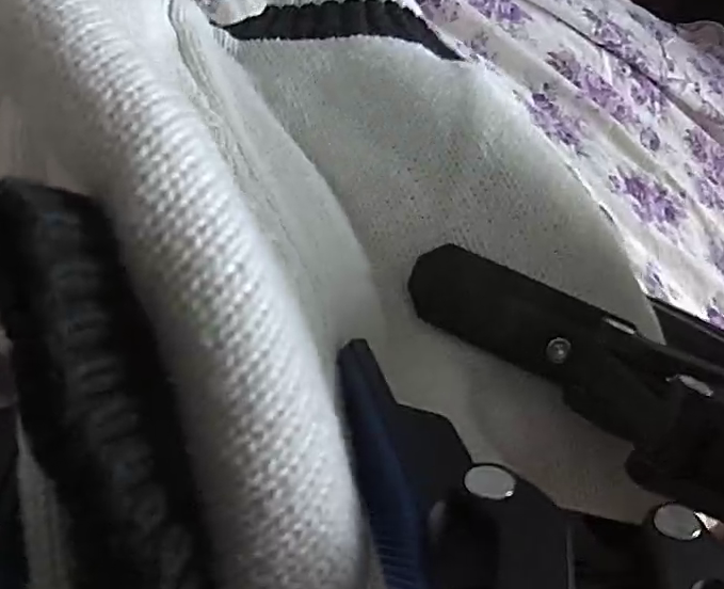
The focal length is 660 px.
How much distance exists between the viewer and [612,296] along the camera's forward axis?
159mm

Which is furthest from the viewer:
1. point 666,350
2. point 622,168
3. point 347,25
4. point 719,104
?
point 719,104

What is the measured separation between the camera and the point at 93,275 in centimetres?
7.9

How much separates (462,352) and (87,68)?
10.6 centimetres

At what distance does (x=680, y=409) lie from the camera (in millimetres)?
107

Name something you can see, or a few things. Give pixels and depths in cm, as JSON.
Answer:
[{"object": "black-and-white striped cuff", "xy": [350, 2], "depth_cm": 19.7}, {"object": "white knit garment", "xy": [216, 242], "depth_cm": 8.5}]

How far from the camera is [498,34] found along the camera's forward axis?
1.290ft

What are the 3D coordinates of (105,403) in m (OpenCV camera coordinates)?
(-0.031, 0.014, 0.076)

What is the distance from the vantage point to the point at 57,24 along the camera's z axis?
0.264 ft

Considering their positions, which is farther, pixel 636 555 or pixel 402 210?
pixel 402 210

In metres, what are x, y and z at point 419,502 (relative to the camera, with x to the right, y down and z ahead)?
(0.009, 0.027, 0.084)

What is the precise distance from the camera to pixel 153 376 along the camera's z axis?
83mm

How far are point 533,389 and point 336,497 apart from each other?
0.255 ft

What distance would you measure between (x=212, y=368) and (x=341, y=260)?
0.198 feet

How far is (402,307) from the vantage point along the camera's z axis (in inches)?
5.96

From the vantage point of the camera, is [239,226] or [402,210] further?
[402,210]

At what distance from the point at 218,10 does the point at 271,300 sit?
239 millimetres

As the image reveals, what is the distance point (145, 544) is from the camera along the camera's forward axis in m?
0.074
